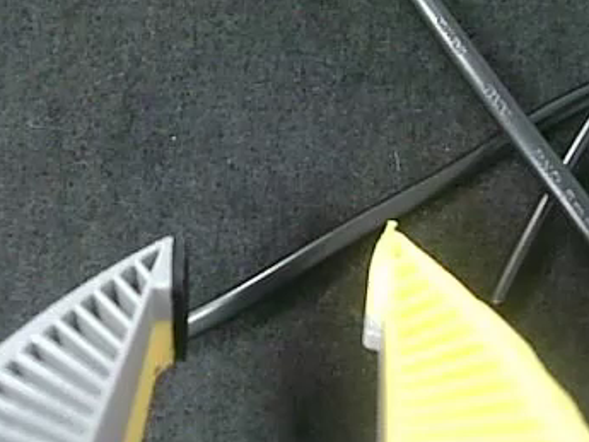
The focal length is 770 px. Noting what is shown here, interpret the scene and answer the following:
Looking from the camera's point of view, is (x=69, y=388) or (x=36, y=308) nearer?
(x=69, y=388)

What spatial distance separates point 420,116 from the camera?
0.514 feet

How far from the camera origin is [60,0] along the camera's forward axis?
166 mm

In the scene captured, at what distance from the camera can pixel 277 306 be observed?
0.502 feet

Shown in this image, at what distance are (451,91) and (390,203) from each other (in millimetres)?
26

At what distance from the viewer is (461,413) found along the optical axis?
0.317 ft

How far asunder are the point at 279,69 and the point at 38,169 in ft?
0.181

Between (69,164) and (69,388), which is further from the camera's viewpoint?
(69,164)

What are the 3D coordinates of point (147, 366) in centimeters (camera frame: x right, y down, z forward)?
(-2.0, 2.0, 10.8)

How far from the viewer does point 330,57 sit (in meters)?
0.160

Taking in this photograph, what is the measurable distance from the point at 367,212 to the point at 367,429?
1.57 inches

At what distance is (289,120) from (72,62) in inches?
1.95

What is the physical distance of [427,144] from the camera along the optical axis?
0.156m

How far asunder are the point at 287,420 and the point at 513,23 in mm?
90

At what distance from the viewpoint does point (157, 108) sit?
160mm

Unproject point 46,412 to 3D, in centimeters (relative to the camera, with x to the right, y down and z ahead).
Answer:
(-2.8, 2.2, 8.9)

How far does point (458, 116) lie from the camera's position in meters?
0.156

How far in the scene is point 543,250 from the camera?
15.2 centimetres

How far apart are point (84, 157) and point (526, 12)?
0.312ft

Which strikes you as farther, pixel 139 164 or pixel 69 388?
pixel 139 164

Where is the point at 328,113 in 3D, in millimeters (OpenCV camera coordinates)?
(7, -22, 158)
